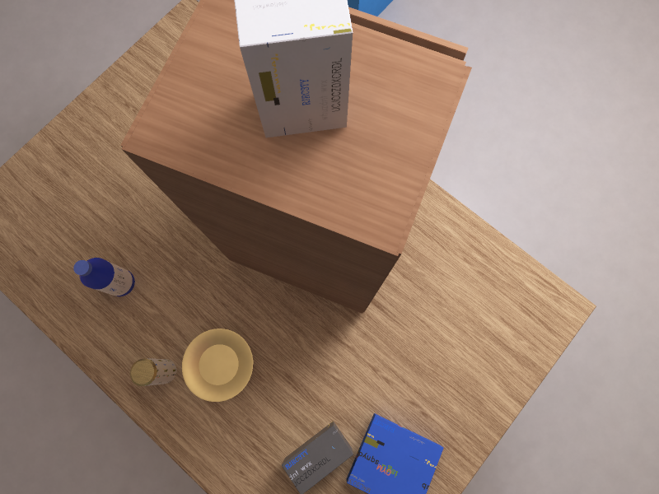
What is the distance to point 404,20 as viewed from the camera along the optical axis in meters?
2.048

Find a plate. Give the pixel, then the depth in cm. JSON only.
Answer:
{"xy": [217, 365], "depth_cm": 107.0}

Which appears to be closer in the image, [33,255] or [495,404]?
[495,404]

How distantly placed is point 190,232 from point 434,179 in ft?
3.494

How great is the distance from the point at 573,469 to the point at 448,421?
89.5cm

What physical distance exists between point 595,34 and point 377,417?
190.7 centimetres

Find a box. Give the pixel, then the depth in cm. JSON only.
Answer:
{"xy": [296, 62], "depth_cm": 42.3}

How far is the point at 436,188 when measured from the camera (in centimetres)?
117.2

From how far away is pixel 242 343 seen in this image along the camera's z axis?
107.2cm

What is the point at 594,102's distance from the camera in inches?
76.90

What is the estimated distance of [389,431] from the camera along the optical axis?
1.006 meters

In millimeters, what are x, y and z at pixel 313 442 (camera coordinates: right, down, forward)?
(-32, 392, 963)

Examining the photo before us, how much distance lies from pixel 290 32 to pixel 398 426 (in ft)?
2.770

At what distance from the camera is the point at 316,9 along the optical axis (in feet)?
1.312

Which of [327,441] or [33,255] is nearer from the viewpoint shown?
[327,441]

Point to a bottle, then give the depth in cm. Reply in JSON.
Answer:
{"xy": [105, 277], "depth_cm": 98.4}

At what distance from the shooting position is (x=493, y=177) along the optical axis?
6.160 feet

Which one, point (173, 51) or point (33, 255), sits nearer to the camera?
point (173, 51)

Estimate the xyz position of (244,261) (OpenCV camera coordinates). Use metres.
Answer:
(-0.186, 0.031, 1.049)

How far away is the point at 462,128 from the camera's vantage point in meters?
1.928
